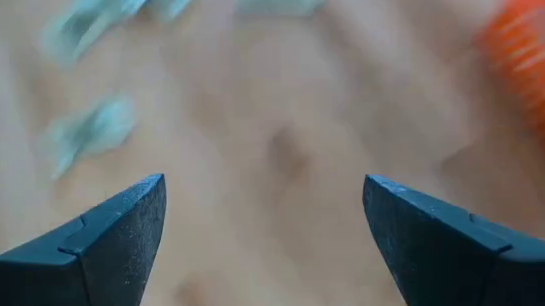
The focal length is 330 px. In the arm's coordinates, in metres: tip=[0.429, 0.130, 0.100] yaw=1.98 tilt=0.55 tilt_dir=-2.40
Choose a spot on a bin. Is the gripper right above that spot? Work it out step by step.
Bin: at (523, 31)
Where the gripper would land: (286, 185)
Offset right in the picture ~ 0.128 m
Offset up in the picture ~ 0.082 m
Picture right, in the arm's axes = (cos(yaw), sin(yaw)) = (cos(1.98), sin(1.98)) = (-0.398, 0.917)
Picture up, in the arm's axes = (-sin(yaw), cos(yaw)) = (-0.917, -0.398)
Move = offset right * picture right + offset up * picture up = 0.128 * (-0.398, 0.917) + 0.082 * (-0.917, -0.398) = (-0.126, 0.085) m
New position = tip + move = (0.429, 0.130) + (-0.126, 0.085) = (0.303, 0.215) m
Distance to move = sqrt((-0.126)**2 + 0.085**2) = 0.152 m
Lined up (within 0.02 m)? 0.152 >= 0.02, so no
